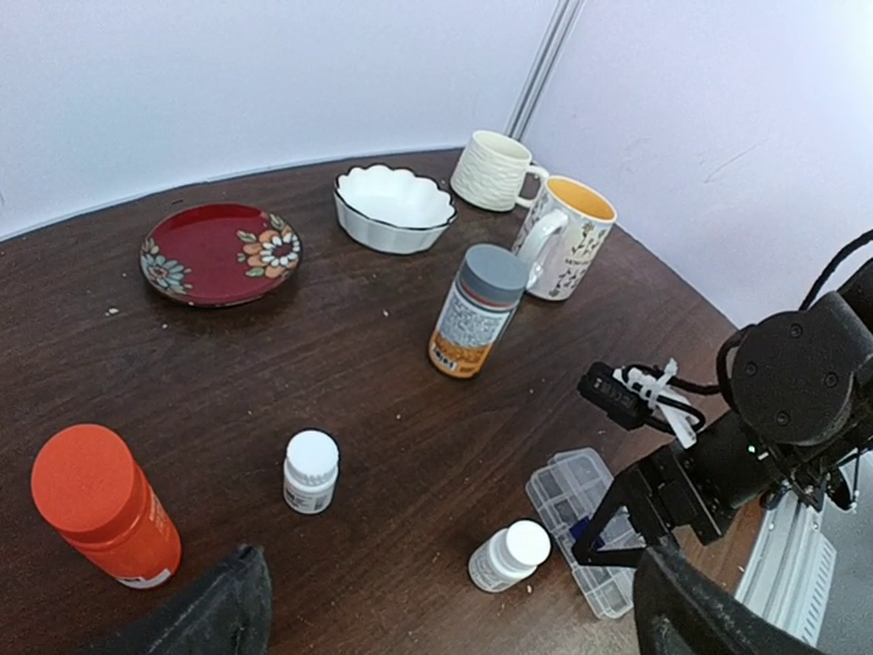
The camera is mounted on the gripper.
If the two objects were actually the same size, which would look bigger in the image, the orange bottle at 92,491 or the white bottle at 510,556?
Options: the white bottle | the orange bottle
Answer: the orange bottle
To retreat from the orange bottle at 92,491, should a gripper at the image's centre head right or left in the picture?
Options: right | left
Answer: right
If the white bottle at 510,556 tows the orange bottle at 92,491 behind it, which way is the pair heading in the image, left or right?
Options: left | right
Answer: right
